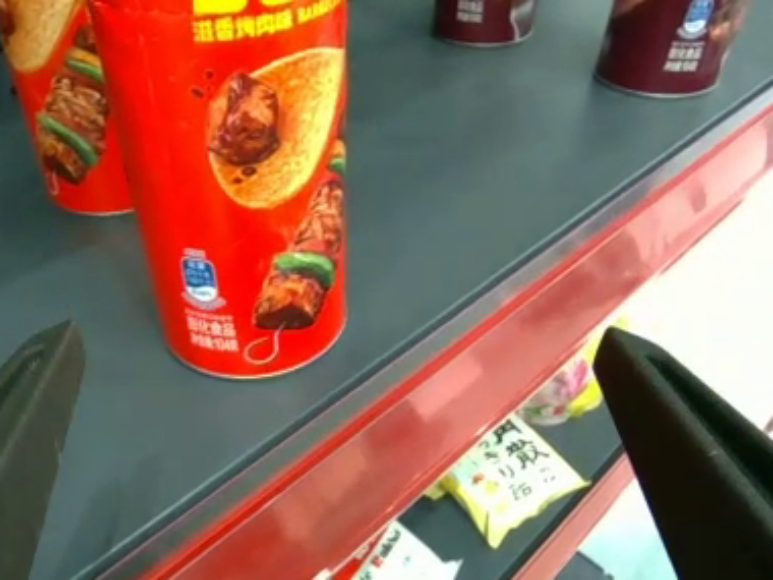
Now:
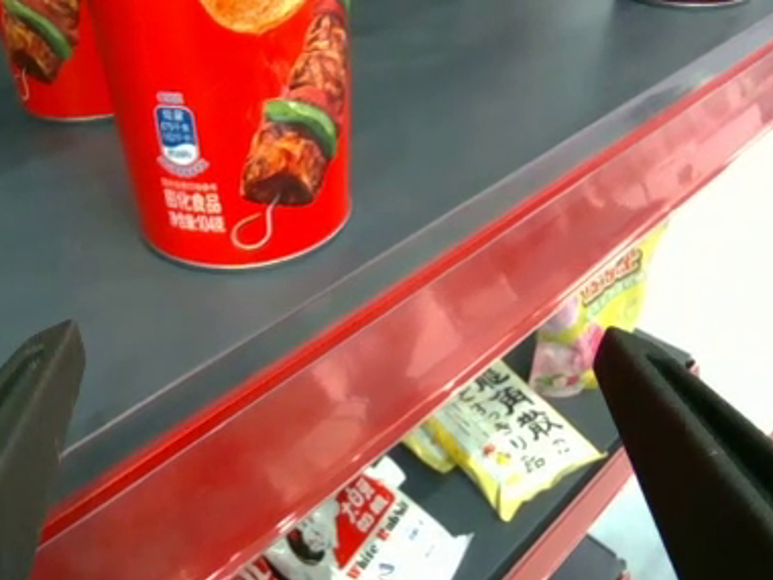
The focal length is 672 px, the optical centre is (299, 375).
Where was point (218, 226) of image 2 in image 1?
[233, 346]
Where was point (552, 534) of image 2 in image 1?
[540, 556]
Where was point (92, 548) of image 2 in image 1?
out of view
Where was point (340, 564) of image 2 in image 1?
out of view
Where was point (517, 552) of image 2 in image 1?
[506, 575]
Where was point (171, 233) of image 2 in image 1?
[192, 348]
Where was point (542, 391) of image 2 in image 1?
[530, 419]
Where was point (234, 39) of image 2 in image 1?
[250, 213]
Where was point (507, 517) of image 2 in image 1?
[495, 544]
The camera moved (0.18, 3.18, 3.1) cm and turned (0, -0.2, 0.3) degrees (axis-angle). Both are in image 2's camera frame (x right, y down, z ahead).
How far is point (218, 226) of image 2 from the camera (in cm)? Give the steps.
Same point in image 1: (233, 346)
Lens distortion: small
Without the rotation = (233, 346) rotated by (0, 0.2, -0.3) degrees = (235, 346)
Disparity in y = 346 - 226 = 120 px
Pixels from centre = 346 - 375 = -29 px
Depth = (focal length × move down - pixels from centre × move ahead) / disparity = (672 × 3.18 - (-29) × 3.1) / 120 = (2136.96 - (-89.9)) / 120 = 2226.86 / 120 = 18.6 cm
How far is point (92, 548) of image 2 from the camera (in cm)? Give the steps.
Same point in image 1: out of view, so can't triangulate
Depth ≈ 14.2 cm
